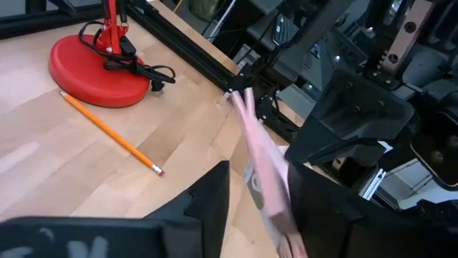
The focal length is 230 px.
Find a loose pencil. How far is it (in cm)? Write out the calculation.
Position in the image: (107, 129)
Edge pixels: (61, 92), (162, 174)
Apparent size = sqrt((162 - 61)**2 + (174 - 92)**2) = 130 px
Real size ~ 18.7 cm
Depth = focal length * real size / apparent size = 230 * 18.7 / 130 = 33.1 cm
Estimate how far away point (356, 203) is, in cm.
6.5
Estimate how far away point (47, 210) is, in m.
0.243
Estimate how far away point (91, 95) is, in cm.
33.8
